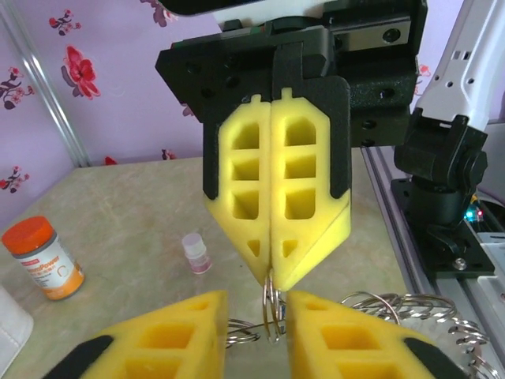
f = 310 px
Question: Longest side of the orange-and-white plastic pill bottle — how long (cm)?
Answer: 11.5 centimeters

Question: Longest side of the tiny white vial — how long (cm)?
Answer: 5.6 centimeters

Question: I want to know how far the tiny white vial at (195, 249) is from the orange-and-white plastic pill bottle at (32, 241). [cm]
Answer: 19.3 centimeters

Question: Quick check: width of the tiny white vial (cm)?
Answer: 2.8 centimeters

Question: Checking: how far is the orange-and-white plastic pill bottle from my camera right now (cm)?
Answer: 36.8 centimeters

